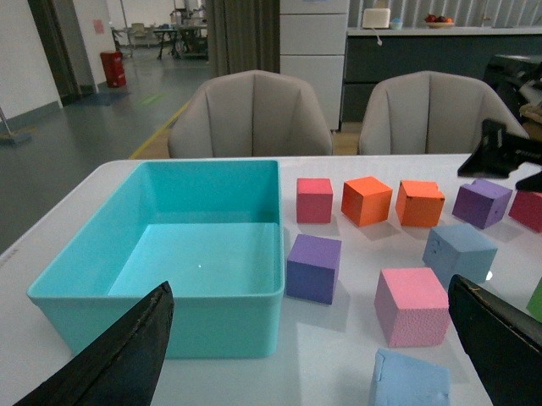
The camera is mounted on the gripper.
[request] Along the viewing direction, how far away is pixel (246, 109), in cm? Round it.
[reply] Pixel (246, 109) sits about 105 centimetres away.
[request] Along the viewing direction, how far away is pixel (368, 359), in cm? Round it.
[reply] Pixel (368, 359) sits about 36 centimetres away.
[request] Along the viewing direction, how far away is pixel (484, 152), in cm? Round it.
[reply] Pixel (484, 152) sits about 41 centimetres away.
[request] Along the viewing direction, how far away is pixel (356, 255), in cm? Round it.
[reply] Pixel (356, 255) sits about 51 centimetres away.
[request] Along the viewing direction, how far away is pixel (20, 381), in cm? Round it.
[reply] Pixel (20, 381) sits about 34 centimetres away.
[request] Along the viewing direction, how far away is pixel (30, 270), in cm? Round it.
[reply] Pixel (30, 270) sits about 49 centimetres away.
